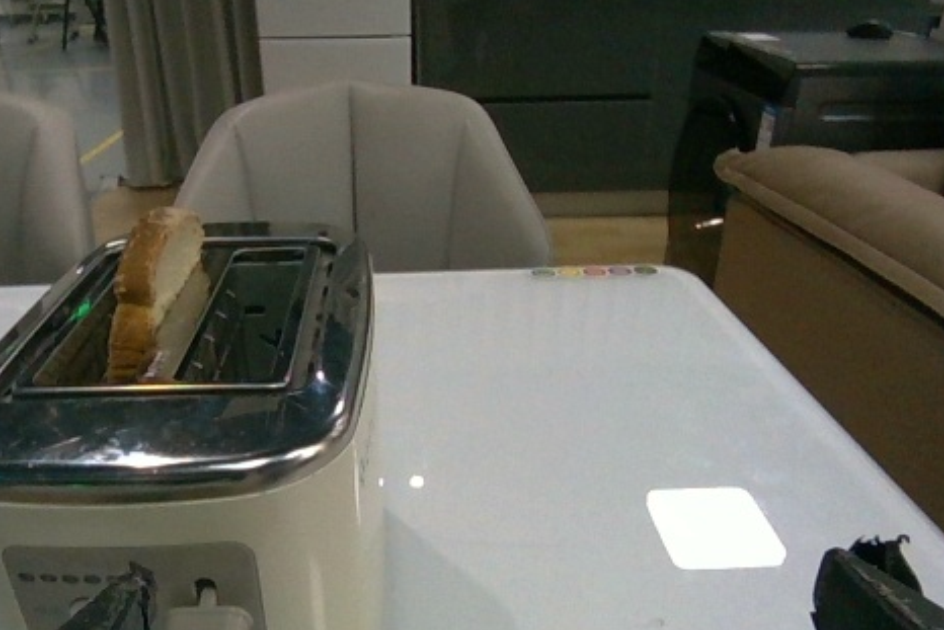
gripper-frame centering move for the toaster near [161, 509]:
7.7 centimeters left; 8.5 centimeters down
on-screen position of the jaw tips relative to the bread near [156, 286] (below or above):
below
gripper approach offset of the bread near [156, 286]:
23.1 centimeters
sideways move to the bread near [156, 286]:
10.2 centimeters left
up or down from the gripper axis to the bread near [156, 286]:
down
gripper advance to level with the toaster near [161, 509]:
12.2 centimeters
